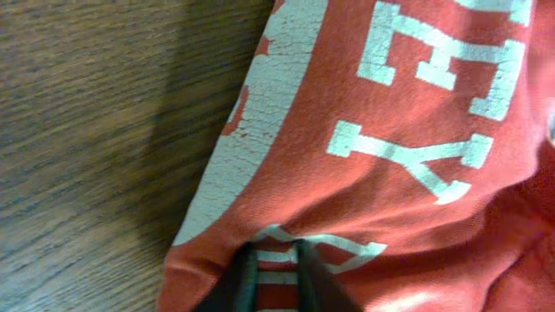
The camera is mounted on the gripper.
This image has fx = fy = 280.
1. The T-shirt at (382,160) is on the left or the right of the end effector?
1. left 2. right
2. right
